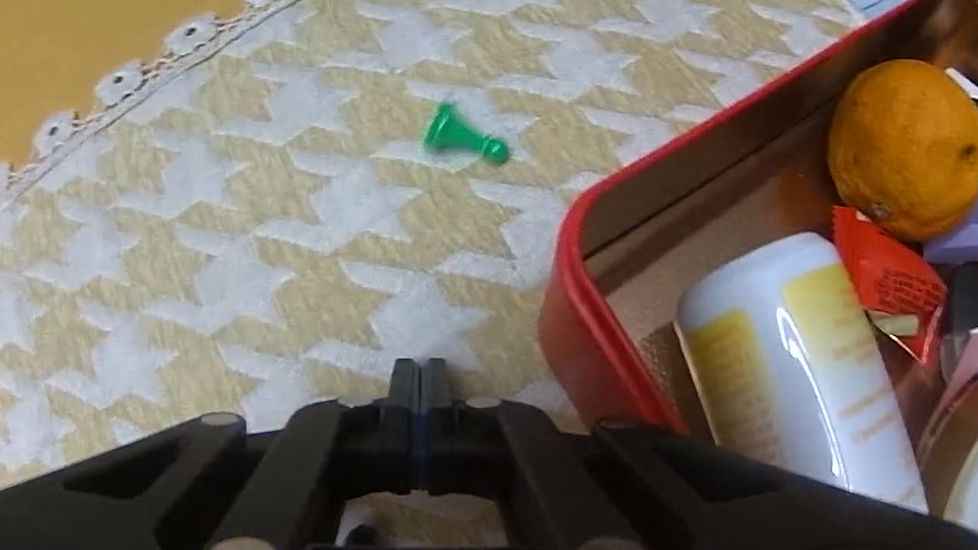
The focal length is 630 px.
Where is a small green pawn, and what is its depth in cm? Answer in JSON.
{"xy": [462, 142], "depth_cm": 19.7}
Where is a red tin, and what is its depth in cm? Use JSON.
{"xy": [577, 236], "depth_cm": 11.5}
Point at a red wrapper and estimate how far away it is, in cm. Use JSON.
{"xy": [883, 282], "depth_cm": 13.5}
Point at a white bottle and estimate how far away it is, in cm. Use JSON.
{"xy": [791, 366], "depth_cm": 11.0}
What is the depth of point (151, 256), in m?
0.19
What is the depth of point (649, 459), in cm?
7.7
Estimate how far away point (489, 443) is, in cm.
9.6
